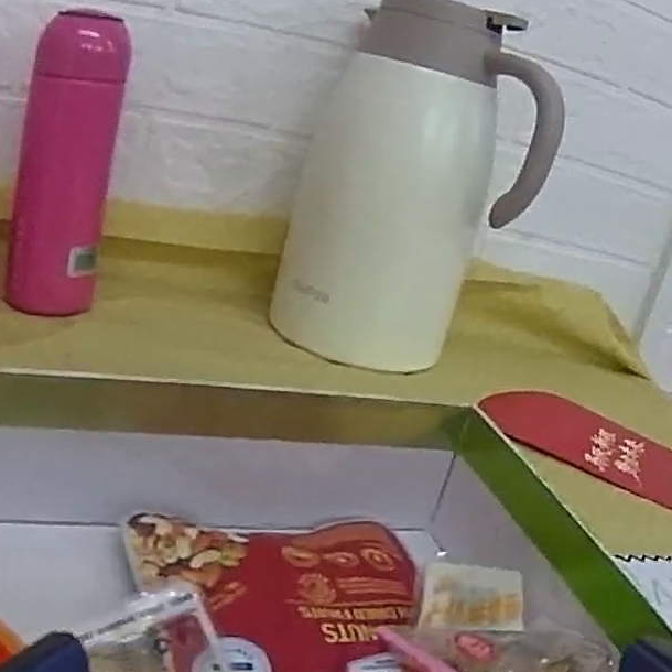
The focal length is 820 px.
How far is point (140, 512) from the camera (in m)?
0.330
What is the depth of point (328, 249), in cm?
54.6
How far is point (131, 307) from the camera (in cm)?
55.8
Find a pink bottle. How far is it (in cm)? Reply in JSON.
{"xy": [76, 75], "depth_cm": 44.9}
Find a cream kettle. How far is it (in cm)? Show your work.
Location: (394, 180)
Edge pixels: (309, 150), (514, 218)
Size in the image = sqrt((514 - 309)^2 + (218 - 150)^2) = 216 px
Real size: about 14.8 cm
Distance from the camera = focal length * real size / size in the image = 820 * 14.8 / 216 = 56.2 cm
